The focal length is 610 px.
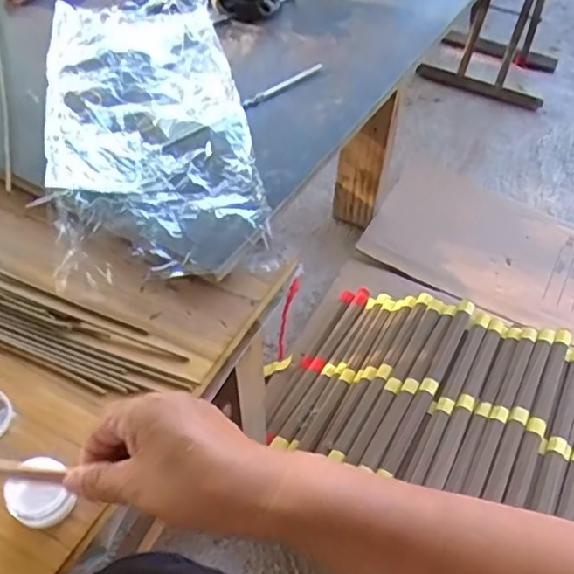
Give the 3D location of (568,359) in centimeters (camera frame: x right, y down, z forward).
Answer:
(38.2, 9.8, 80.0)

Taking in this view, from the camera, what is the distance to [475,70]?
1506 millimetres

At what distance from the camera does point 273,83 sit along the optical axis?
0.647m

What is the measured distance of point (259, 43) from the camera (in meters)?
0.701

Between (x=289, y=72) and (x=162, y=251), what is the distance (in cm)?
28.9

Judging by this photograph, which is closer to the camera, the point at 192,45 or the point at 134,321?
the point at 134,321

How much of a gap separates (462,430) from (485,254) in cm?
43.6

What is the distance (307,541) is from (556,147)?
4.240ft

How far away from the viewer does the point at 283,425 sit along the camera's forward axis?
2.705ft

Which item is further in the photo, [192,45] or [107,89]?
[192,45]

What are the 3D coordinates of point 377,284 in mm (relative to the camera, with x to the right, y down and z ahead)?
(159, -4, 1057)

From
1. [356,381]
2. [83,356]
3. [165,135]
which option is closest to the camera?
[83,356]

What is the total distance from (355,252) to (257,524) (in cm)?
82.3

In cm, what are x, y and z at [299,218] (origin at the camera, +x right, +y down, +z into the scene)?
(2.4, -12.7, 115.3)

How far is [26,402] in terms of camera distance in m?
0.419

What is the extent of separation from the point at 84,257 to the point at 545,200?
1.019 metres

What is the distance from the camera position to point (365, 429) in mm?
752

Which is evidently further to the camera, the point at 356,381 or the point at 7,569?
the point at 356,381

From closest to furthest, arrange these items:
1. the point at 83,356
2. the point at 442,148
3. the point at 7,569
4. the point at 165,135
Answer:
the point at 7,569, the point at 83,356, the point at 165,135, the point at 442,148

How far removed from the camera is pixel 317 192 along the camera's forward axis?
1.210 m

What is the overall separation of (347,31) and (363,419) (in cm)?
47.1

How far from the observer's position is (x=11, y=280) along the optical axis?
48.6 centimetres

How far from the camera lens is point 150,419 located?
311 mm
